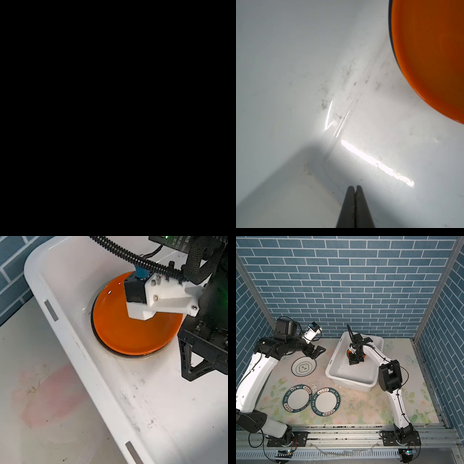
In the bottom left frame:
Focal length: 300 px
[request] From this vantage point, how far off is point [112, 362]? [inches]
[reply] About 19.8 inches.
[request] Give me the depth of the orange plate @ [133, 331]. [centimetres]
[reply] I'd estimate 49.5 centimetres.
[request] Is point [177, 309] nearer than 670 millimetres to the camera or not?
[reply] yes
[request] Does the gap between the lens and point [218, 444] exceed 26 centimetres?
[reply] yes
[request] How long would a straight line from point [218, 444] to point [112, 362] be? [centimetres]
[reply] It comes to 20.0 centimetres.
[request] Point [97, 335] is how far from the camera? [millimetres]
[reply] It's 504 millimetres away.
